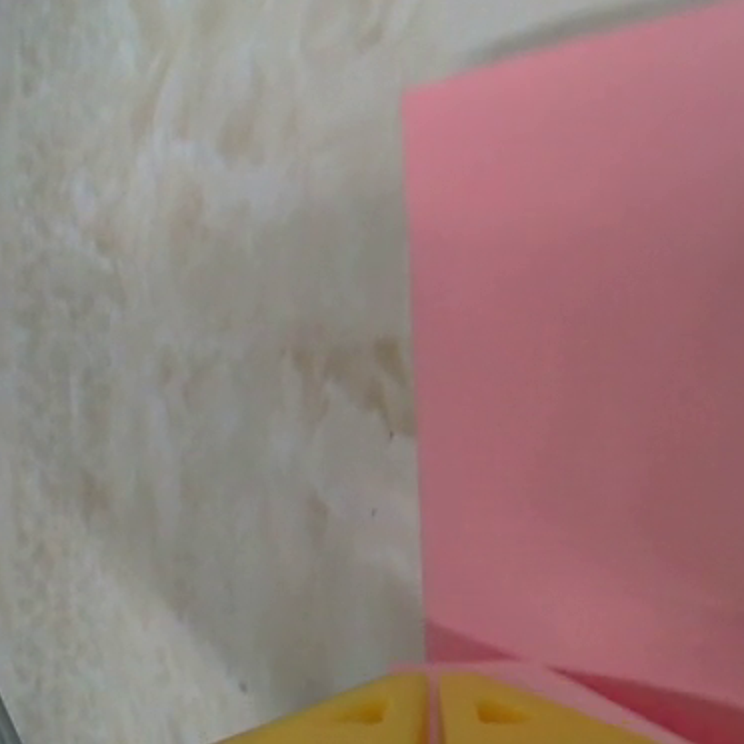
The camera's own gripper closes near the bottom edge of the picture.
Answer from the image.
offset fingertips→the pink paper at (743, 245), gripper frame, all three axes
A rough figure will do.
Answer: Right by 41 mm, then up by 47 mm, then forward by 34 mm.
